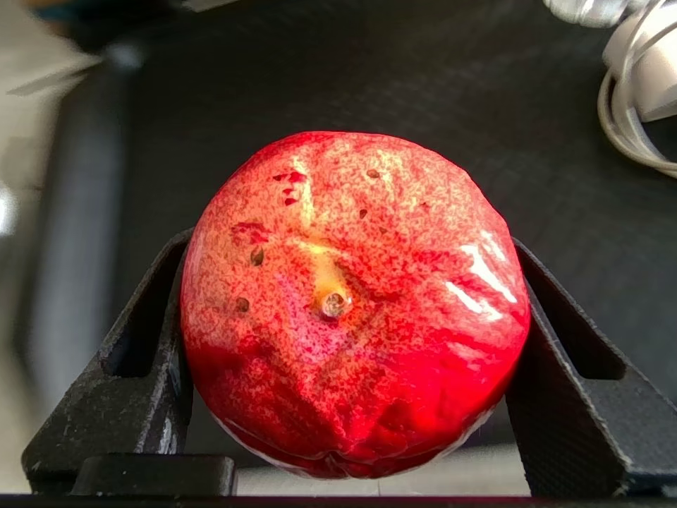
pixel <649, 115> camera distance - 9.8 in.
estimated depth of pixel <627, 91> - 10.0 in.
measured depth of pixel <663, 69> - 9.3 in.
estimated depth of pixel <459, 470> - 8.0 in.
